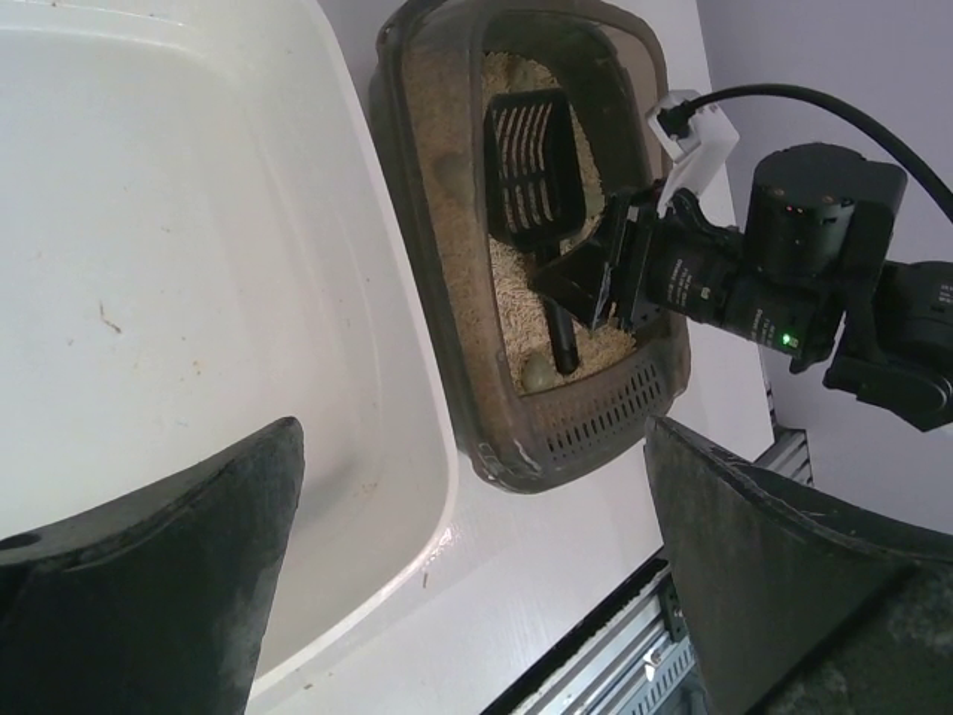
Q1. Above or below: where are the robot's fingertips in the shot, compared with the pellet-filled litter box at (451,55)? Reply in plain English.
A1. The robot's fingertips appear below the pellet-filled litter box at (451,55) in the shot.

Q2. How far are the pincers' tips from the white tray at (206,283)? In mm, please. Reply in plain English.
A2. I estimate 254 millimeters.

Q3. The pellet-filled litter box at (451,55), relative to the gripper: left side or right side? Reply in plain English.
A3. Left, I think.

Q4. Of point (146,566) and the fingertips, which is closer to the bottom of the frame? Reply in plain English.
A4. Point (146,566) is nearer the bottom of the frame than the fingertips.

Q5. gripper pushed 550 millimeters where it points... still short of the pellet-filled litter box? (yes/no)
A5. No.

